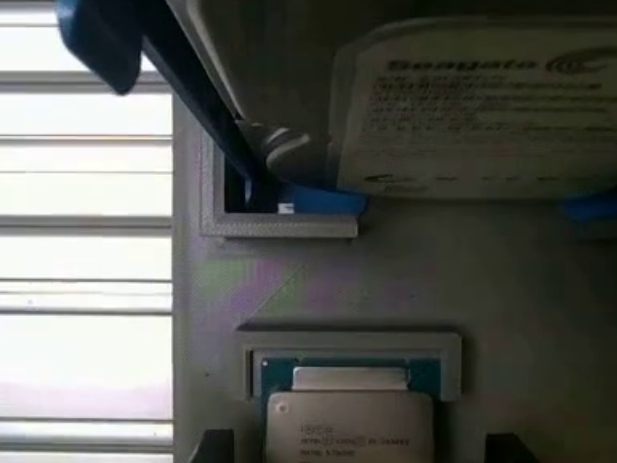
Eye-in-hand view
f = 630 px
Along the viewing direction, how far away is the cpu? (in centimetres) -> 15.5 centimeters
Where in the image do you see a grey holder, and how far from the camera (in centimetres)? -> x=446, y=346, 15.8 centimeters
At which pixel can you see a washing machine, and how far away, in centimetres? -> Not in view
